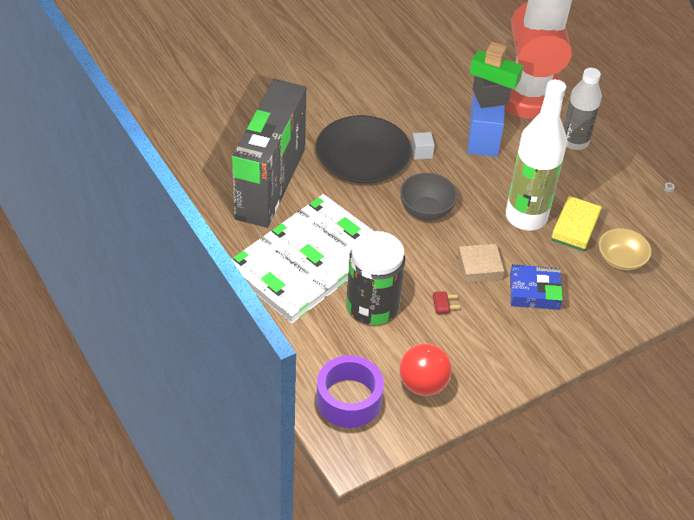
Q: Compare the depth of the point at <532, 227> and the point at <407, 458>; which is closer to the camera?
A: The point at <407, 458>.
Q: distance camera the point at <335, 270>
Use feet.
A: 6.6 feet.
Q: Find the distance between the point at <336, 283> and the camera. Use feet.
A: 6.6 feet.
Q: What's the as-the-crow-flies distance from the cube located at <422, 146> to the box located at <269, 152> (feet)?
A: 1.1 feet.
